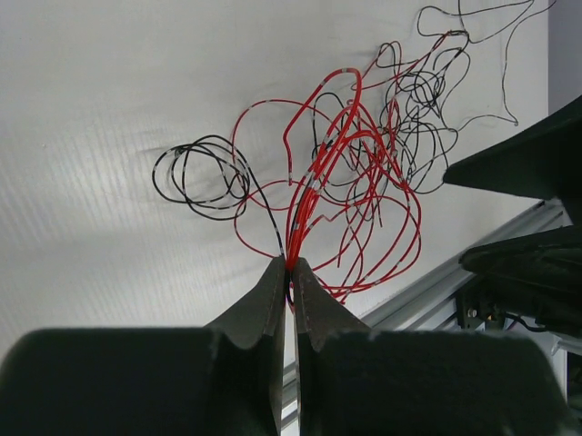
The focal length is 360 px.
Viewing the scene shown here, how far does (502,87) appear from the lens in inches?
19.60

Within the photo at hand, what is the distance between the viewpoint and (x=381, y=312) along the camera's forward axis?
0.39 meters

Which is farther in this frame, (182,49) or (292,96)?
(292,96)

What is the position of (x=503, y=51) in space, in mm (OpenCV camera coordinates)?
(318, -252, 488)

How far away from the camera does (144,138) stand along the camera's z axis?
230 mm

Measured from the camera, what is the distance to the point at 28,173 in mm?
197

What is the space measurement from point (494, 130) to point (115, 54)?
497mm

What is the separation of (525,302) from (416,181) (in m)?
0.25

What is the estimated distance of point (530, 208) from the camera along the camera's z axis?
620mm

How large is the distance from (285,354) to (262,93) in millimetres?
222

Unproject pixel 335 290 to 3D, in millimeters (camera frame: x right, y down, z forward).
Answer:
(52, 61, 343)

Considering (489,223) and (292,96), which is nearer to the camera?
(292,96)

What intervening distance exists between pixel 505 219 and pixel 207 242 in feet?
1.66

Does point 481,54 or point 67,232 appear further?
point 481,54

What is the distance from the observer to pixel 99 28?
20.9cm

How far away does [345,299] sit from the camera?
1.155 ft

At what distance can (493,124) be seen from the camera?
49.3cm

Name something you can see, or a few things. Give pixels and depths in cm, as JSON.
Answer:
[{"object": "black coil", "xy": [200, 173], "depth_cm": 25.3}]
